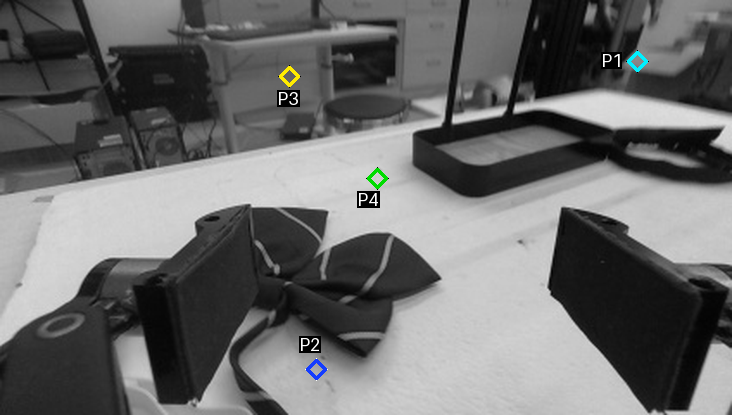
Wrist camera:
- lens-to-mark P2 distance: 0.18 metres
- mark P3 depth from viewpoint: 1.89 metres
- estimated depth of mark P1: 1.93 metres
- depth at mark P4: 0.35 metres
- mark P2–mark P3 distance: 1.90 metres
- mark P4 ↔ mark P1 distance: 2.23 metres
